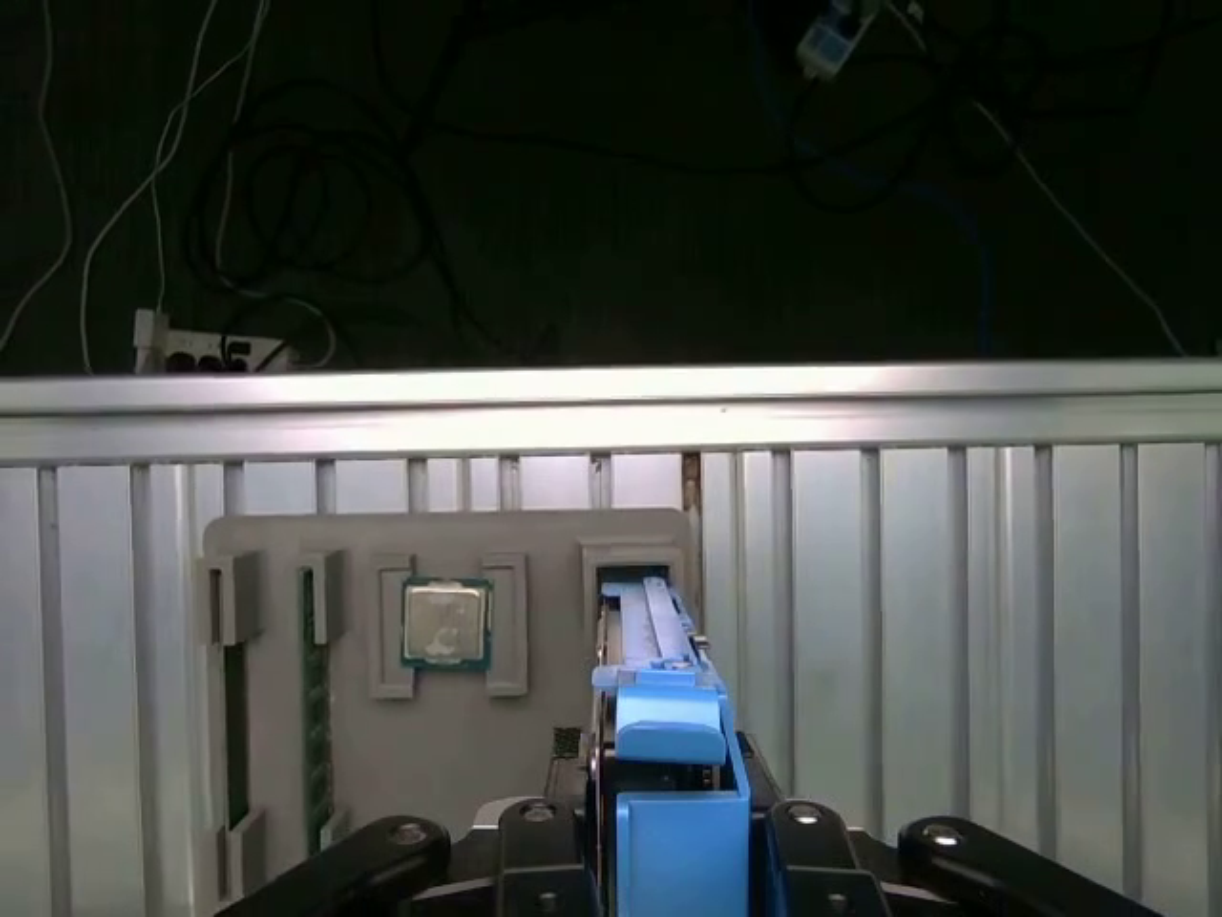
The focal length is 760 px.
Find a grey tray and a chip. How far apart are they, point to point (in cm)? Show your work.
Grey tray: pixel (533, 547), depth ≈ 32.1 cm
Chip: pixel (445, 627), depth ≈ 30.9 cm
Difference in the image plane ≈ 4.7 cm
Depth difference = 32.1 - 30.9 = 1.2 cm
Total distance = √(difference in the image plane² + depth difference²) = √(4.7² + 1.2²) = 4.9 cm
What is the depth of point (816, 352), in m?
1.181
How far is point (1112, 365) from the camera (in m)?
0.336
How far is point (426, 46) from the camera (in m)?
1.146
